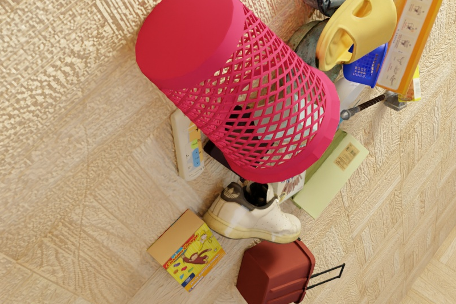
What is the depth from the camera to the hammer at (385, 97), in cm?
110.0
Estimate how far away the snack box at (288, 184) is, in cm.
99.2
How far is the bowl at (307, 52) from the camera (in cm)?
85.2
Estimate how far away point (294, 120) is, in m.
0.82
